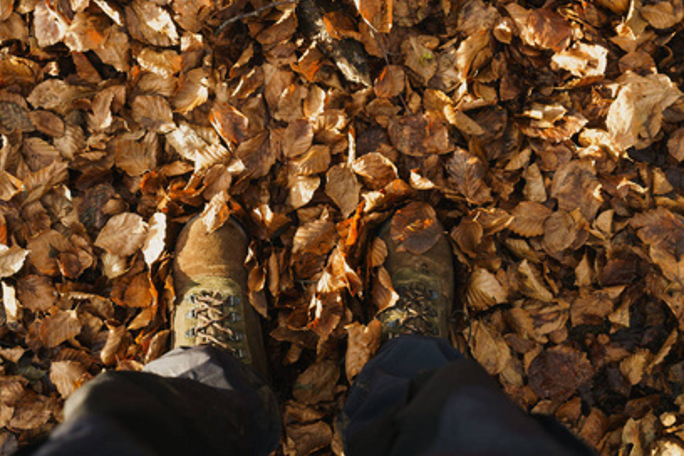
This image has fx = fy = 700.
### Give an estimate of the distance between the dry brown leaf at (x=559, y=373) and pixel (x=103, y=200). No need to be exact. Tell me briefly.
Just about 25 inches.

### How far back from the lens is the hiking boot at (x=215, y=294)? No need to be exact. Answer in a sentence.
The depth is 36 inches.

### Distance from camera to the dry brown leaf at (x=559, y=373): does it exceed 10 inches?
yes

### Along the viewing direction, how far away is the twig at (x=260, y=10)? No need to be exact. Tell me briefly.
Approximately 36 inches.

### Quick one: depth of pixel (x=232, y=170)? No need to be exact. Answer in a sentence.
I'd say 36 inches.

